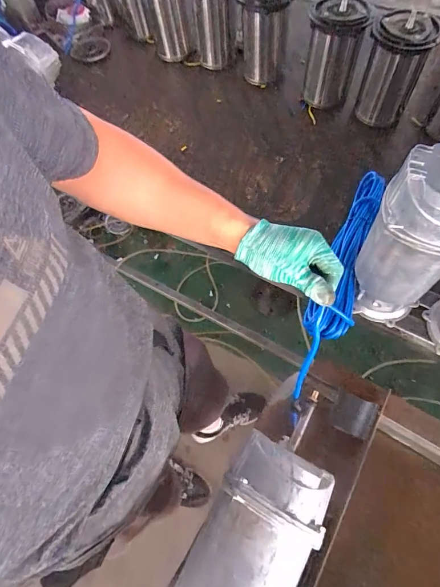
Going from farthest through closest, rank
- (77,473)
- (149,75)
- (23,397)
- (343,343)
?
(343,343) > (149,75) > (77,473) > (23,397)

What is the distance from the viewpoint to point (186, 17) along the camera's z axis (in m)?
0.964

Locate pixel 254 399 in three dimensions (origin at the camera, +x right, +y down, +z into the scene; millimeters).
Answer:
(135, 396, 1316)

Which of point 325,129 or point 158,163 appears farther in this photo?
point 325,129

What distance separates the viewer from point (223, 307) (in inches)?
61.59

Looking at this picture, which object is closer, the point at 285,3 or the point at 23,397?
the point at 23,397

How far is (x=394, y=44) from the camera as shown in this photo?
703mm

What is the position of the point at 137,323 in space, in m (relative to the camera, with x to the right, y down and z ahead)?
(-0.085, 0.030, 0.363)

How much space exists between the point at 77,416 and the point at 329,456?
425 millimetres

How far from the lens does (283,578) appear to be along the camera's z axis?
38.5cm

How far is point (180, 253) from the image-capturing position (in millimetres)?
1630

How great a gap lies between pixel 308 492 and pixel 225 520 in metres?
0.101

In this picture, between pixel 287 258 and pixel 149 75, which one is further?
pixel 149 75

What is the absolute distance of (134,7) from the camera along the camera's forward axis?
1026 millimetres

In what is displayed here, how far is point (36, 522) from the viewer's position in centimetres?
26.2

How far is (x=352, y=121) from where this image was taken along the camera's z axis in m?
0.875

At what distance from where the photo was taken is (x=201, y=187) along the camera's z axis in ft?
1.365

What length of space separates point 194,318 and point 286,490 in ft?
3.719

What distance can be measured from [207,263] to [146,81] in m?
0.773

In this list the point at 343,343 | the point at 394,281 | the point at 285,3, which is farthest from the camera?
the point at 343,343

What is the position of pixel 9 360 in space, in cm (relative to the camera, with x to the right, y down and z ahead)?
(-12.6, 4.0, 21.3)

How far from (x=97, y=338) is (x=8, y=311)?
10.6 cm

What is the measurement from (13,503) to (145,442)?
165mm
